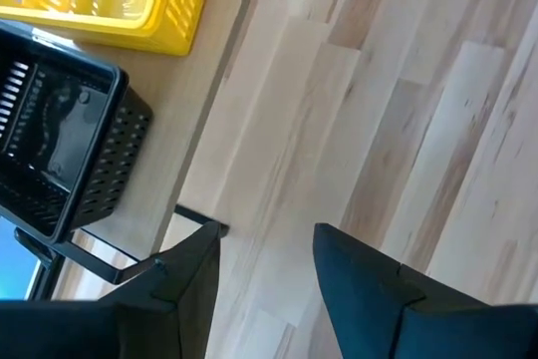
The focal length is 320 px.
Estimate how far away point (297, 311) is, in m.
0.342
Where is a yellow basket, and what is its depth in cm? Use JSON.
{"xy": [151, 25], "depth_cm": 18.3}
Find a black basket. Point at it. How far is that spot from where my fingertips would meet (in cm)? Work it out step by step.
Where the fingertips would meet: pixel (273, 239), depth: about 11.0 cm
Black basket: pixel (40, 119), depth: about 28.3 cm
Ahead = object depth - fingertip depth = 28.3 - 11.0 = 17.3 cm
Right of the fingertips: about -19.0 cm
Down from the fingertips: about -7.5 cm
Total distance = sqrt(ahead^2 + right^2 + down^2) = sqrt(17.3^2 + (-19.0)^2 + (-7.5)^2) = 26.8 cm
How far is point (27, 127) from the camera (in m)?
0.285
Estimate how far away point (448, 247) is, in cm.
30.3
